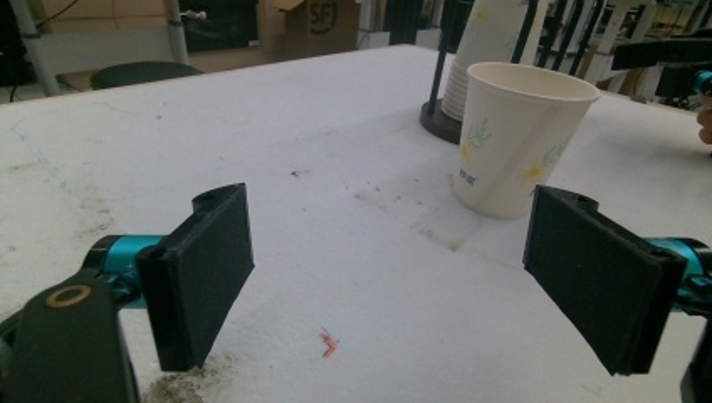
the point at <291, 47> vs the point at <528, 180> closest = The point at <528, 180>.
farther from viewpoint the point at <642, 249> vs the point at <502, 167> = The point at <502, 167>.
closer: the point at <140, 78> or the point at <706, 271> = The point at <706, 271>.
